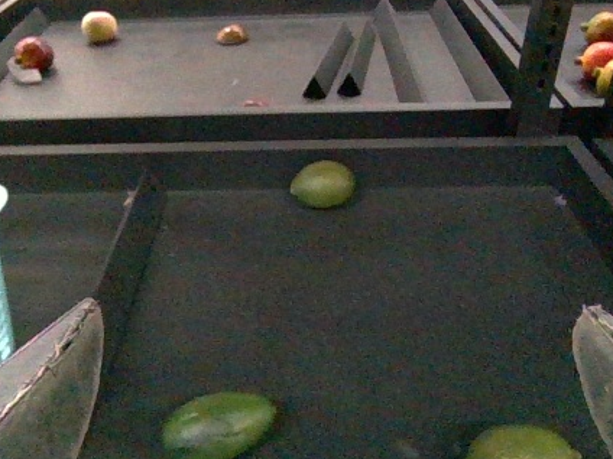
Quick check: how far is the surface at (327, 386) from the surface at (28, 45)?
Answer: 1.062 m
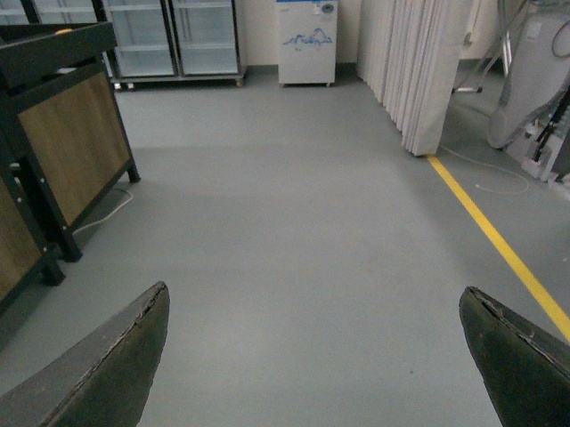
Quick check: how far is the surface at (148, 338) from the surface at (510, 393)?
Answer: 0.085 m
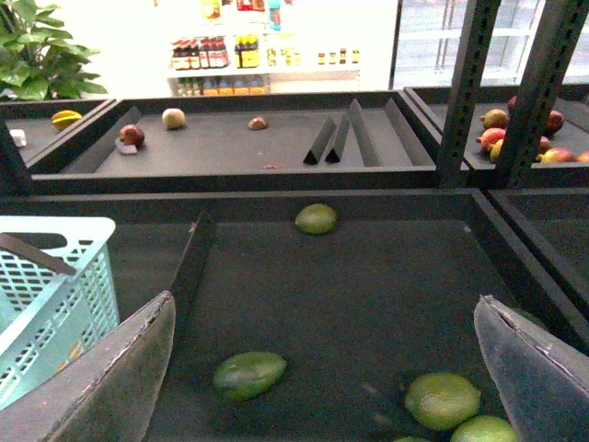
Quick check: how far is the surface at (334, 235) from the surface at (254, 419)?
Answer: 0.443 m
